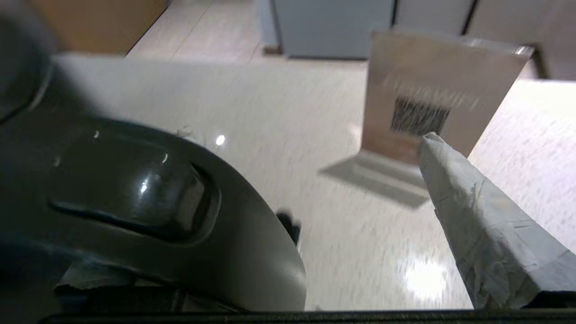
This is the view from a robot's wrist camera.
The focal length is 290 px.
Out of pixel <271, 129> and the small card stand at <431, 103>, which one is the farther away? pixel <271, 129>
closest to cam between pixel <131, 48> and pixel <225, 108>? pixel <225, 108>
How far into the scene is pixel <535, 38>, counting from the camera? 1.29 m
What's the distance to pixel <313, 19> from the camera position? 1.41 m
I need to know: is pixel <198, 30> over 5 m from the camera? Answer yes or no. no
